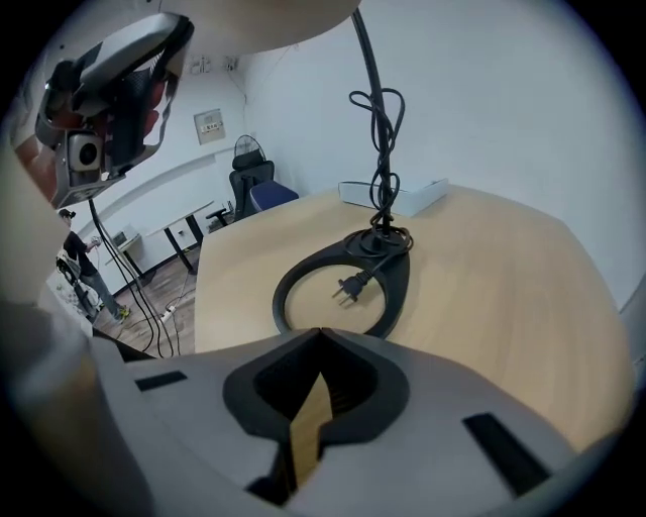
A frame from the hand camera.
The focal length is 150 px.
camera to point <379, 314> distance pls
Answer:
The camera is 150 mm from point <379, 314>.
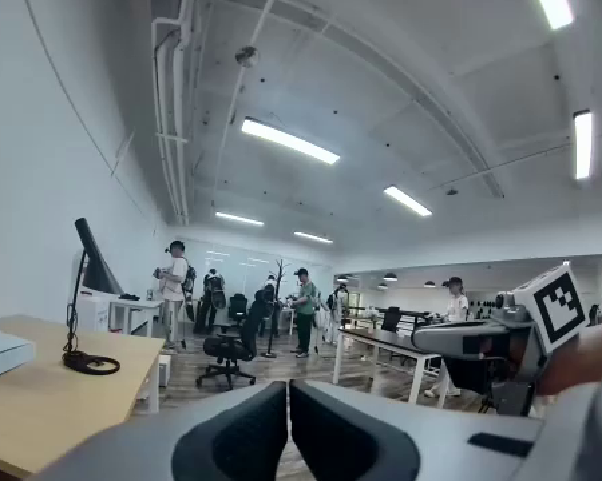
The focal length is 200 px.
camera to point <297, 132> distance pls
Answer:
The camera is 3349 mm from point <297, 132>.
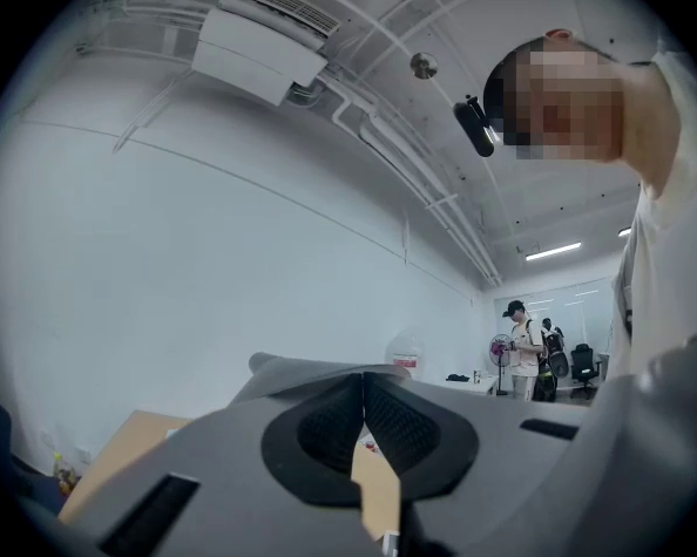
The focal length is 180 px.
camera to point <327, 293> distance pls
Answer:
The camera is 1230 mm from point <327, 293>.
